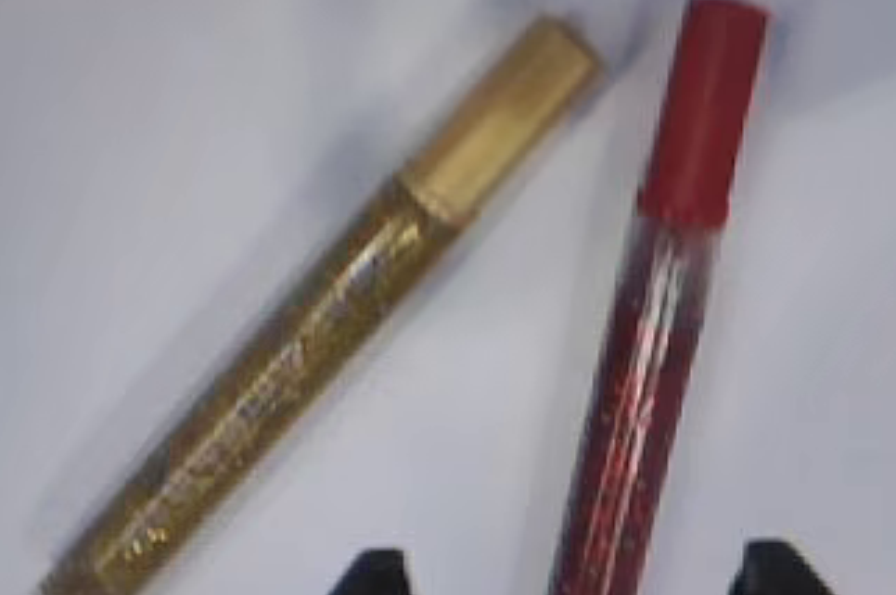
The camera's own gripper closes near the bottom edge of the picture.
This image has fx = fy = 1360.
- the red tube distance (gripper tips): 8 cm
